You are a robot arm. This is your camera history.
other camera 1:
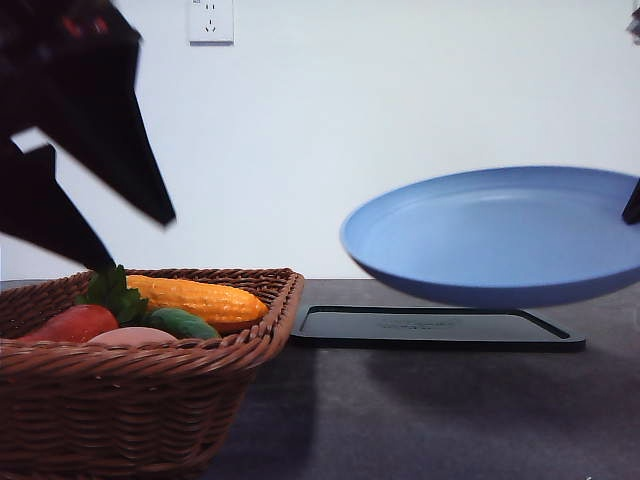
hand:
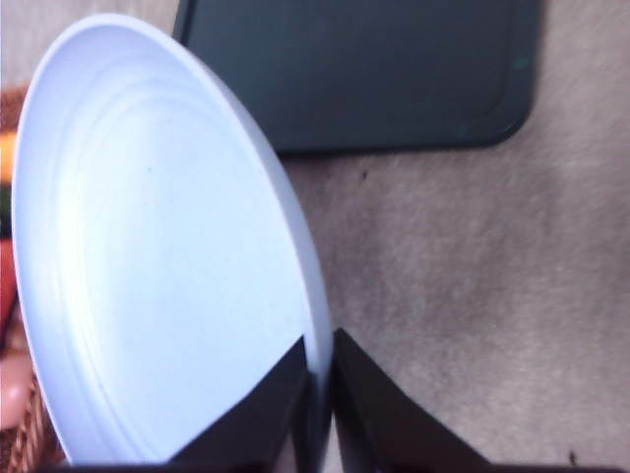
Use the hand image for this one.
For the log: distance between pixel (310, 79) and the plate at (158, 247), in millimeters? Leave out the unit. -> 155
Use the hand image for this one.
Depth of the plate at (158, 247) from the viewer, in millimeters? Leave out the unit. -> 181
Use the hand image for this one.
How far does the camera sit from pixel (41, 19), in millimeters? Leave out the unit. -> 497
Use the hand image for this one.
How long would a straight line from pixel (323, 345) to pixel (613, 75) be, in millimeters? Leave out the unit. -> 194
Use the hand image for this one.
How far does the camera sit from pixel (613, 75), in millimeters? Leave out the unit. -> 202
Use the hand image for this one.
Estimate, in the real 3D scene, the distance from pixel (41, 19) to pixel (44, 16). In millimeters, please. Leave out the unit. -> 6
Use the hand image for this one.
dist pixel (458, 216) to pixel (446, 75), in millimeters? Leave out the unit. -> 76
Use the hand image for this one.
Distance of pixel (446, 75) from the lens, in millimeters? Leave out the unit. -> 237
